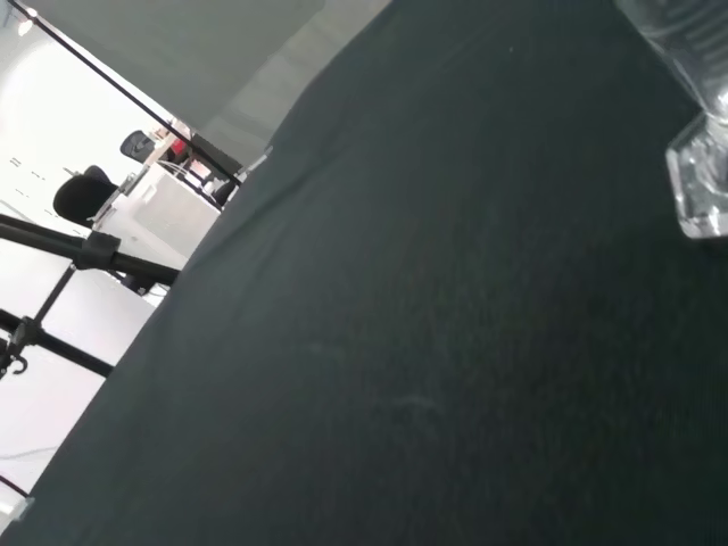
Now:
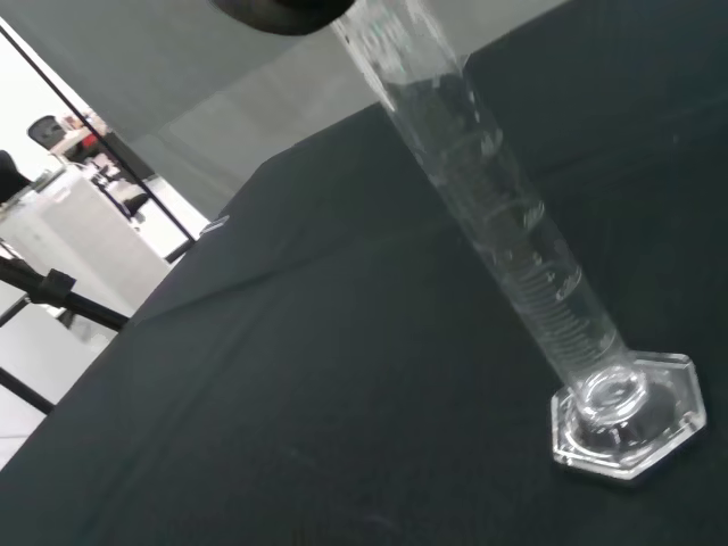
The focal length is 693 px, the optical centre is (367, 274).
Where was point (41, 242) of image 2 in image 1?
[138, 243]
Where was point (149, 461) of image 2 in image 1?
[179, 399]
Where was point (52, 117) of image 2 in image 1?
[141, 131]
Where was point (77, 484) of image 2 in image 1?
[116, 441]
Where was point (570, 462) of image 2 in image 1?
[716, 227]
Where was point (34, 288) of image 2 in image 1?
[77, 253]
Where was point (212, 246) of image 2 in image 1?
[257, 177]
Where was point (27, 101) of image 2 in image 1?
[116, 121]
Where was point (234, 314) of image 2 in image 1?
[270, 228]
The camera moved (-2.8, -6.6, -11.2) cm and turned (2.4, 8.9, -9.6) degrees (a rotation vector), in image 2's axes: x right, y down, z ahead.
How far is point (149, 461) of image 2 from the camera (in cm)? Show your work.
Same point in image 1: (179, 399)
Lens distortion: small
Without the rotation = (179, 399) rotated by (-2.4, -8.9, 9.6) degrees = (33, 393)
Parallax in x = 33 - 149 = -116 px
Pixels from centre = 33 - 367 = -334 px
Depth = (focal length * move right - pixels from centre * move ahead) / parallax = (693 * (-2.8) - (-334) * (-11.2)) / (-116) = (-1940.4 - 3740.8) / (-116) = -5681.2 / (-116) = 49.0 cm
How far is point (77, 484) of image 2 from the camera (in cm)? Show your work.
Same point in image 1: (116, 441)
Lens distortion: small
Without the rotation = (116, 441) rotated by (-2.4, -8.9, 9.6) degrees = (-47, 428)
Parallax in x = -47 - 77 = -124 px
Pixels from centre = -47 - 367 = -414 px
Depth = (focal length * move right - pixels from centre * move ahead) / parallax = (693 * (-2.8) - (-414) * (-11.2)) / (-124) = (-1940.4 - 4636.8) / (-124) = -6577.2 / (-124) = 53.0 cm
